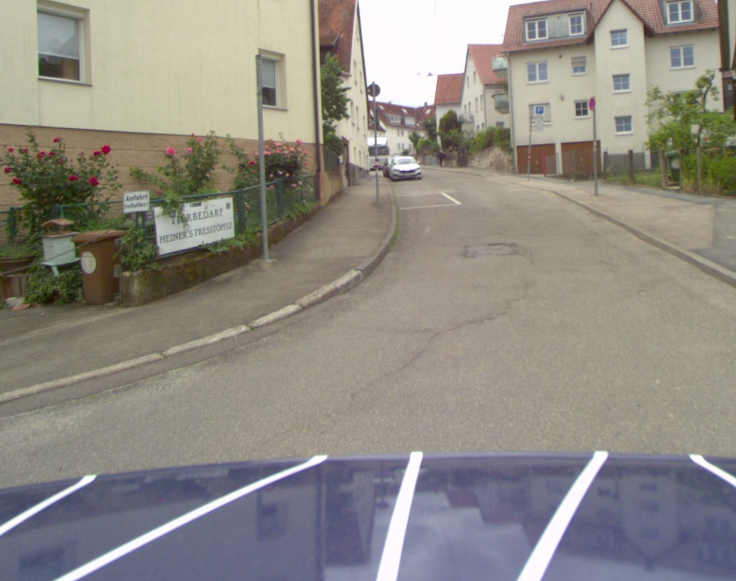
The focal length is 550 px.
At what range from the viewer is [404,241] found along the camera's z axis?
11.1 m

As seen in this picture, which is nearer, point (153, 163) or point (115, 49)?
point (115, 49)

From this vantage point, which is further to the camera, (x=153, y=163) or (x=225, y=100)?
(x=225, y=100)

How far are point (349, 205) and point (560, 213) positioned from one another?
656cm

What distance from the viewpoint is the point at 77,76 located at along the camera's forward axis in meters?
10.4

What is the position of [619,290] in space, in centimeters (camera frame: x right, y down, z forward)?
(298, -1, 630)

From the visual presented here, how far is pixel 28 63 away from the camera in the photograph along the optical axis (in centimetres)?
952

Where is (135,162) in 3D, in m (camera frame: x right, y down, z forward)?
(-4.66, -2.63, 11.19)

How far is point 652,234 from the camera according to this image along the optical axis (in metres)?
9.03

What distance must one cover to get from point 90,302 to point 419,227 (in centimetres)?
722

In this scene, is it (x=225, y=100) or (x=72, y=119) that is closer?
(x=72, y=119)

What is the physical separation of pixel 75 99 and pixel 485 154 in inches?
1397

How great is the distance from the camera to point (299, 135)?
14.2 metres

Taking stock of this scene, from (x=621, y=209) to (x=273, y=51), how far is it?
9.42 metres

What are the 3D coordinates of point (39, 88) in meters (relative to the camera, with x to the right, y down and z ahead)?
(-5.77, -3.58, 9.71)

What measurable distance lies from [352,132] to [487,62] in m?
26.8

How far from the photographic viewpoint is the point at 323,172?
49.2 feet

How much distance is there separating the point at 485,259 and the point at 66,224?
6261 millimetres

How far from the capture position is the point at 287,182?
36.0 ft

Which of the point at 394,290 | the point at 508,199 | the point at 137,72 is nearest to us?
the point at 394,290

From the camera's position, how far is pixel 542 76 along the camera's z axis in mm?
32879

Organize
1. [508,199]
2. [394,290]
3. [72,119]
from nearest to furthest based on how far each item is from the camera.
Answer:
[394,290]
[72,119]
[508,199]

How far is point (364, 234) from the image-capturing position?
1121cm
